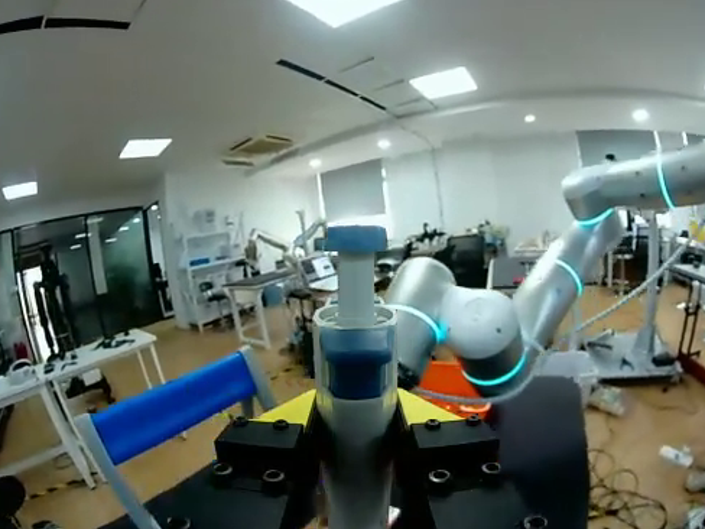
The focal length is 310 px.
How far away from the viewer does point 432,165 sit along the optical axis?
17.130ft

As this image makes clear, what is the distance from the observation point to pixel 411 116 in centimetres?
369.4

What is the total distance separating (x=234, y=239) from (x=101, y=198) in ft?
9.244

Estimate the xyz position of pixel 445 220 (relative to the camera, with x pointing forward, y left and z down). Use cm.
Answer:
(526.6, -165.7, -79.4)

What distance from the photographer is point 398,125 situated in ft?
12.577

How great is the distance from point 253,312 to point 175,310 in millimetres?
1428

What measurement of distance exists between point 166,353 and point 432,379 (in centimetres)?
380.1

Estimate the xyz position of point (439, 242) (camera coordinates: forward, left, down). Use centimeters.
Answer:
(485.5, -142.1, -37.0)

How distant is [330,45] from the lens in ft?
6.298

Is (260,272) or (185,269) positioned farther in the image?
(260,272)

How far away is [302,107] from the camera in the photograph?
3.111m

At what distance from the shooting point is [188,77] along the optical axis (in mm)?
1884

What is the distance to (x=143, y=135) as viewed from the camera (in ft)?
8.639

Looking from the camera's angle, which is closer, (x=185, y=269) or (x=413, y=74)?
(x=413, y=74)

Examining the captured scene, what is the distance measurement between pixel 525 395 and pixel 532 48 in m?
2.792

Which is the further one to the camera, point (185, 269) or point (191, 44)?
point (185, 269)

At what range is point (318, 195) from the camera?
6610 millimetres

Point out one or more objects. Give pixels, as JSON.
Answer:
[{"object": "white-and-blue plastic pipette", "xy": [354, 351]}]
